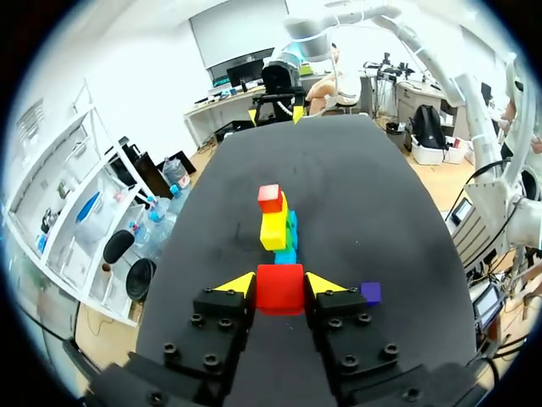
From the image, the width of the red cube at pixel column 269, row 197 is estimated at 4 centimeters.
